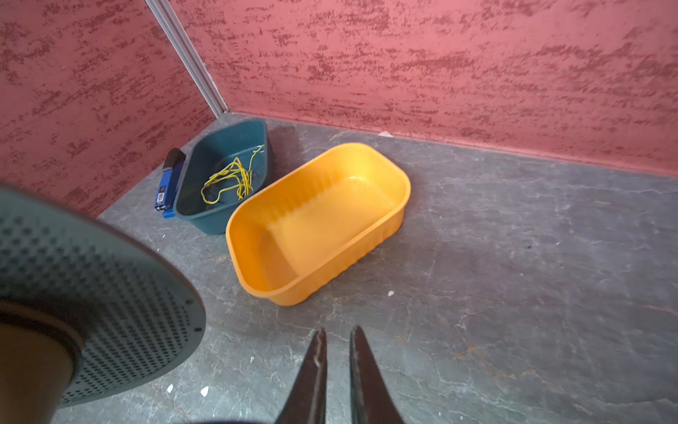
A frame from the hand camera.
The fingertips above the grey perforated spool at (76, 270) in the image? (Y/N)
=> N
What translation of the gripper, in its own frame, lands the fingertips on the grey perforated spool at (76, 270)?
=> Left 92 mm; up 30 mm; forward 6 mm
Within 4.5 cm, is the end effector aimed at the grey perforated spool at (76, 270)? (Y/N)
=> N
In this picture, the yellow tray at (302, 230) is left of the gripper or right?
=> Left
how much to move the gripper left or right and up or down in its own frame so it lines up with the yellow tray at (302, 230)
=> Left 49 mm; down 118 mm
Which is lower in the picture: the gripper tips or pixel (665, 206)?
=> The gripper tips
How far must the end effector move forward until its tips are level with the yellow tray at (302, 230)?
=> 265 mm
